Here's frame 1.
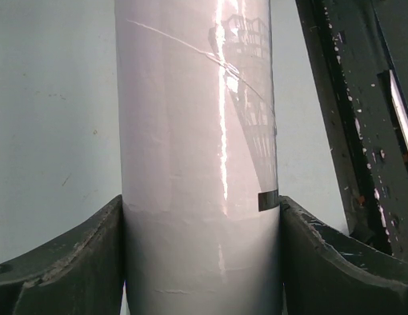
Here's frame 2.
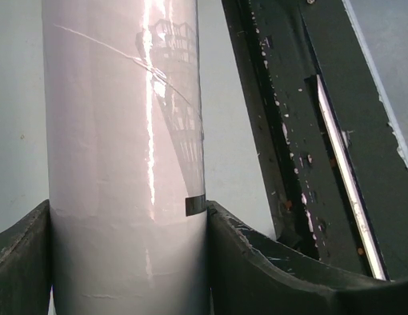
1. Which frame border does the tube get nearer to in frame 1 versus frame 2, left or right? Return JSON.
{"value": "right"}
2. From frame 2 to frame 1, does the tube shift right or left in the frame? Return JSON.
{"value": "right"}
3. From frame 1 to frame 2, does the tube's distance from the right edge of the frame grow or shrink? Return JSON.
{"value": "grow"}
